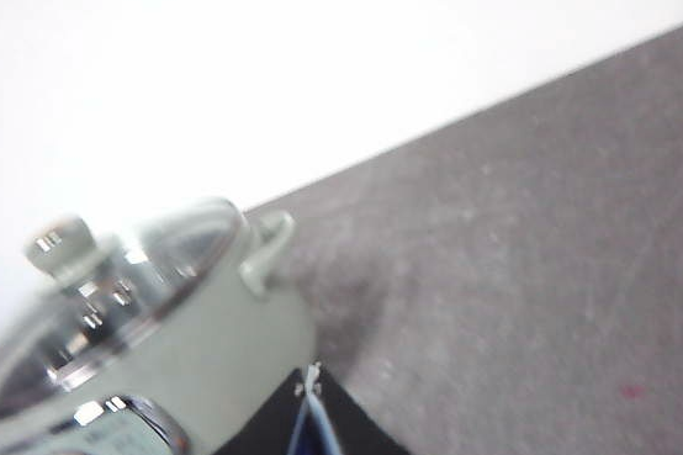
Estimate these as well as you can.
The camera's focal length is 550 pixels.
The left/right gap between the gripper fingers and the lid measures 141 millimetres to the left.
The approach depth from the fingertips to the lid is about 272 millimetres.
